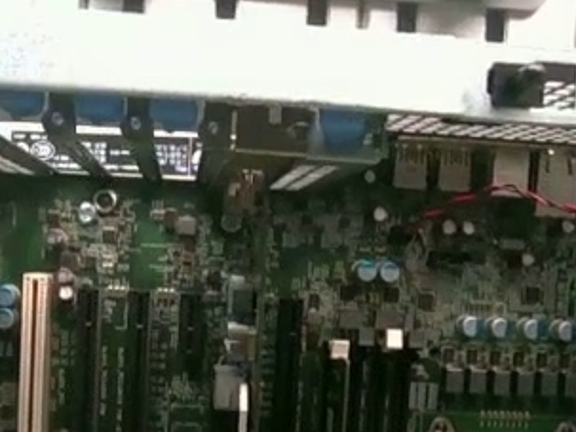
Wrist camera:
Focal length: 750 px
Query: Roughly how far is the spot at (61, 316) from the spot at (565, 417) in the actual scene? A rough figure will do. Write numbers in words.
Result: Nine inches
Query: Roughly how far is the spot at (248, 311) from the spot at (130, 316) in the actual scene? A rough figure will do. Write numbers in words.
Result: Three inches
Query: Roughly how far is the spot at (107, 252) from the spot at (383, 214) in the actual scene? A rough figure will do. Write numbers in words.
Result: Four inches
